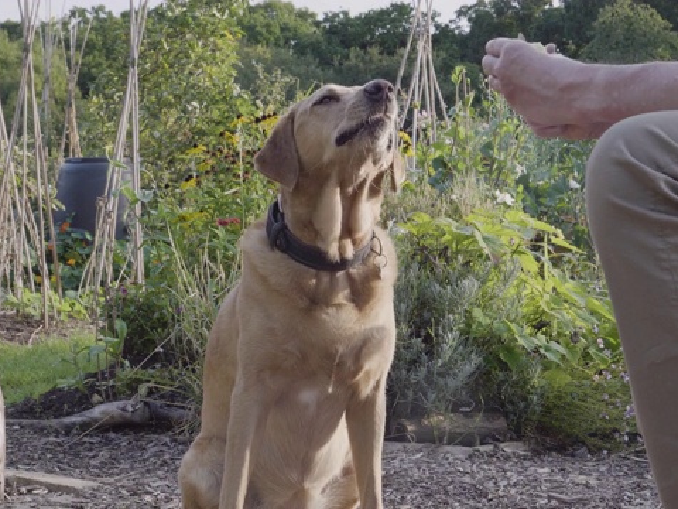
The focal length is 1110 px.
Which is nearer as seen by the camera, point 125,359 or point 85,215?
point 125,359

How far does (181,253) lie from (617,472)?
2.35 meters

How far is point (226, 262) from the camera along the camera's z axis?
216 inches

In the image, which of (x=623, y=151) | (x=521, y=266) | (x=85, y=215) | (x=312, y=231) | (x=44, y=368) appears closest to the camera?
(x=623, y=151)

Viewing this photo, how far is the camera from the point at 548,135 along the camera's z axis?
1843 millimetres

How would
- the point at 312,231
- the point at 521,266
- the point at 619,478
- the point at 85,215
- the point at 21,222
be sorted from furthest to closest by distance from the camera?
the point at 85,215
the point at 21,222
the point at 521,266
the point at 619,478
the point at 312,231

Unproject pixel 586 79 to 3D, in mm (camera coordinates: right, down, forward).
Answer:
(364, -256, 1632)

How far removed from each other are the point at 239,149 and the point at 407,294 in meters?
1.37

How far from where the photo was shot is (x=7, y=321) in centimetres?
772

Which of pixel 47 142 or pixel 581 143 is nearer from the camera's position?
pixel 581 143

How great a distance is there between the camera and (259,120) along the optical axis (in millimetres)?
5630

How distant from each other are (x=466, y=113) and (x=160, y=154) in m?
4.59

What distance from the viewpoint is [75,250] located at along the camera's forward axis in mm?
9522

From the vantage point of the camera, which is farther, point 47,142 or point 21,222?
point 47,142

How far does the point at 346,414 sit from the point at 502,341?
1.69 m

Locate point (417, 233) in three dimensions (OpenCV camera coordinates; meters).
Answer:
(0.35, -0.09, 4.98)

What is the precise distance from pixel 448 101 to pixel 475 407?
2036cm

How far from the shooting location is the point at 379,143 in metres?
3.24

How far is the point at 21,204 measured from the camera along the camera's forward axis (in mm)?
7640

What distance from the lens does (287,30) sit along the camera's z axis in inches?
1233

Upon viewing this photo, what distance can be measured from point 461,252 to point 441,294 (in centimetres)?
38

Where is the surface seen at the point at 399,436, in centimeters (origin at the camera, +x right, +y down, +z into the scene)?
(25, 75, 456)

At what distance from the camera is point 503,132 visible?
639cm
